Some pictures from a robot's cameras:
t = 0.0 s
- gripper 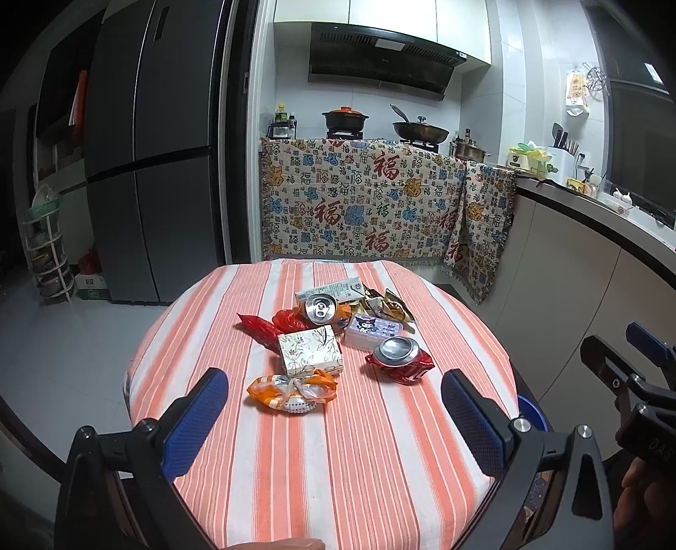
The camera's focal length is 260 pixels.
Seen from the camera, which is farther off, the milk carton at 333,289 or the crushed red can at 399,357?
The milk carton.
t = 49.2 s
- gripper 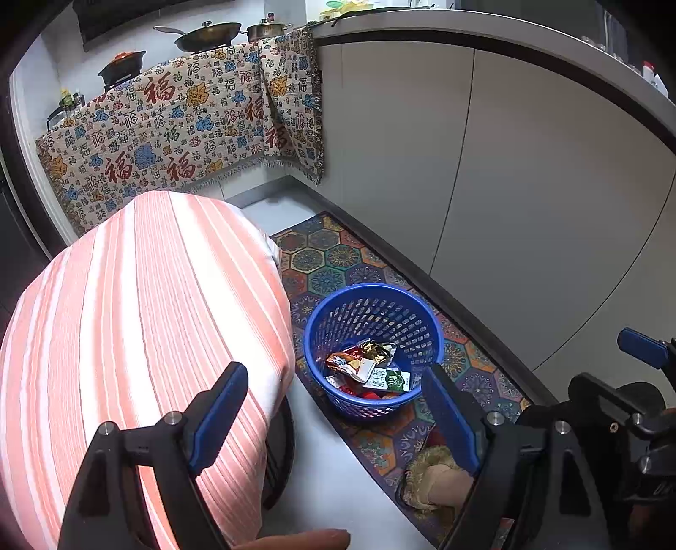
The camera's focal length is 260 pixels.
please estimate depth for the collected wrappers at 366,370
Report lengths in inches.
21.4 inches.
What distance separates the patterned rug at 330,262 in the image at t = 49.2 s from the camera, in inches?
36.0 inches.
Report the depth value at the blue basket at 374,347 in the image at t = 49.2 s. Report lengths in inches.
24.2 inches.
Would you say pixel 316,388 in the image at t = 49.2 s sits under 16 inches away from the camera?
No.
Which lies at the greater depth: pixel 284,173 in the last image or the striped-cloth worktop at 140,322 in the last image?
Pixel 284,173 in the last image.
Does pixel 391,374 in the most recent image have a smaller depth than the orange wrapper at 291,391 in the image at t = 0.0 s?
No.
